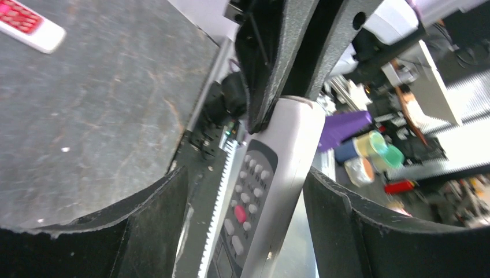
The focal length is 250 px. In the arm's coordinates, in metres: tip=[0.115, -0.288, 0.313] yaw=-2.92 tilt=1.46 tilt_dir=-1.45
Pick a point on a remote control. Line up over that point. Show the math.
Remote control: at (276, 164)
Going straight down, the gripper lands at: (245, 171)
Offset right in the picture ≈ -0.009 m, after correcting for the viewing angle (in raw pixels, the point is right of the landing spot)
Offset up in the picture ≈ -0.010 m, after correcting for the viewing angle (in raw pixels, the point is above the landing spot)
Picture right, in the arm's axes = (cos(yaw), sin(yaw)) = (cos(-2.92), sin(-2.92)) = (-0.976, -0.220)
Picture up, in the arm's axes = (-sin(yaw), cos(yaw)) = (0.220, -0.976)
Move = offset right · picture right + offset up · picture up = -0.009 · (-0.976, -0.220) + (-0.010) · (0.220, -0.976) = (0.007, 0.012) m
Target = tip + move = (0.115, -0.288) + (0.007, 0.012) = (0.122, -0.276) m
Distance to move = √(0.007² + 0.012²) = 0.014 m
Lined up already (within 0.02 m)? 0.014 < 0.02, so yes
